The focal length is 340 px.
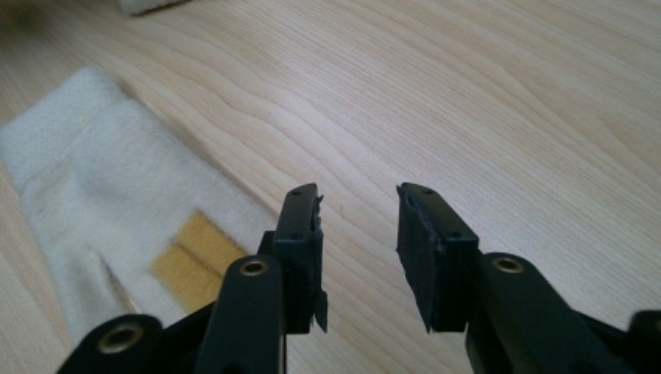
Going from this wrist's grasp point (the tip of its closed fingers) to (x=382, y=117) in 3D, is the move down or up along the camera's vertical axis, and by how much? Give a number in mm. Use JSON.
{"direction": "up", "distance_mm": 48}

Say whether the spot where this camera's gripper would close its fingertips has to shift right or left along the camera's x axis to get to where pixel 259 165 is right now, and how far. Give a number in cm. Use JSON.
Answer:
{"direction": "left", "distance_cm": 4.9}

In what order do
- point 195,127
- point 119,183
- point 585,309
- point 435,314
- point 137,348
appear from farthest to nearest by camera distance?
point 195,127, point 119,183, point 585,309, point 435,314, point 137,348

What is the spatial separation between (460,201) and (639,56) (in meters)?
0.15

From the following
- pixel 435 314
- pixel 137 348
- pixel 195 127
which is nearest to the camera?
pixel 137 348

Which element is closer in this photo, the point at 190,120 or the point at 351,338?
the point at 351,338

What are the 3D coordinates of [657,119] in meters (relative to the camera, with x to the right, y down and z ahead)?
(0.181, -0.038, 0.187)

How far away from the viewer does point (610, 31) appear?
0.21 m

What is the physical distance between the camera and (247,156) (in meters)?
0.20

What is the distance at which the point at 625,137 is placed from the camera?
184 mm

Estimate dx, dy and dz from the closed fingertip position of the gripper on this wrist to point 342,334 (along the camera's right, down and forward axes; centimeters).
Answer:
(-0.3, 6.2, 4.5)

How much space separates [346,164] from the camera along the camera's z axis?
19.1 centimetres

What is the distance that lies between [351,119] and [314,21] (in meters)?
0.09

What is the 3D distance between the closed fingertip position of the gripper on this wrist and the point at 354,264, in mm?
65

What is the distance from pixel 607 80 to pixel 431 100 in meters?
0.10

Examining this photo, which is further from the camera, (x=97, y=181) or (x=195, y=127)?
(x=195, y=127)

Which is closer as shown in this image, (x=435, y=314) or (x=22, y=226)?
(x=435, y=314)

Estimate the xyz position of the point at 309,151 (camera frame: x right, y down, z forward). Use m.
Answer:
(-0.012, -0.020, 0.196)

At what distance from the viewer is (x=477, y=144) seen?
190mm

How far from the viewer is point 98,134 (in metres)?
0.18

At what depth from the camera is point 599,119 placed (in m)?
0.19

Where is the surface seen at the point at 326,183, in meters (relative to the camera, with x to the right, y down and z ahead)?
(-0.002, -0.002, 0.187)

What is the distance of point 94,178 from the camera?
184 mm

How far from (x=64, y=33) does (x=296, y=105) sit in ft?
0.63

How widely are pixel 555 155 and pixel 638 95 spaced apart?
65 millimetres

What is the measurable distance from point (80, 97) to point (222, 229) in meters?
0.13

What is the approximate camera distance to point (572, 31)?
21.5 cm
